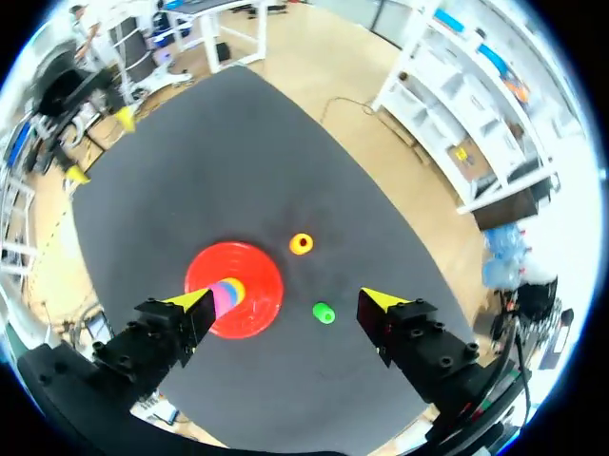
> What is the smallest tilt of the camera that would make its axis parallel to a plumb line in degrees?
14
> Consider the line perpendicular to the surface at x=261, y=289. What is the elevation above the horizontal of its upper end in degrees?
88
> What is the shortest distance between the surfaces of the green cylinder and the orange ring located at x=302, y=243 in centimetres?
9
